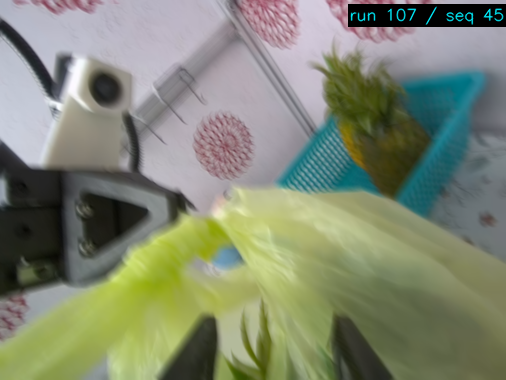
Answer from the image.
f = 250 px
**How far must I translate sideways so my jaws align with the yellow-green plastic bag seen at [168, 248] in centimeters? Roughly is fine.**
Left: 5 centimeters.

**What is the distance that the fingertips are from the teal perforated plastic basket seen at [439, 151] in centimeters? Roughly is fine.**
30 centimeters.

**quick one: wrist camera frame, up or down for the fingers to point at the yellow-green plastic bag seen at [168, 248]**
Up.

